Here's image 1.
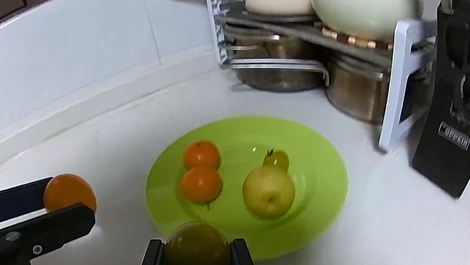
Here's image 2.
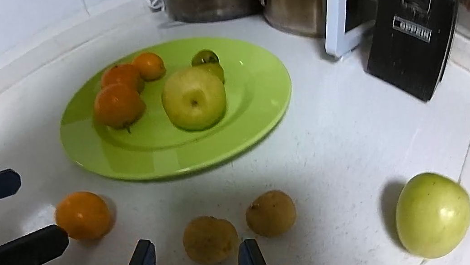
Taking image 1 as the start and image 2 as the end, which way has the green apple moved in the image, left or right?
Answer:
left
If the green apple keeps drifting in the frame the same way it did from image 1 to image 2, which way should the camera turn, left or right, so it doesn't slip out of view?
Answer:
left
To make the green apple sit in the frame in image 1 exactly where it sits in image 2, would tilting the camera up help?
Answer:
no
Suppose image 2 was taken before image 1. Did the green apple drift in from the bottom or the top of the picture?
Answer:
the top
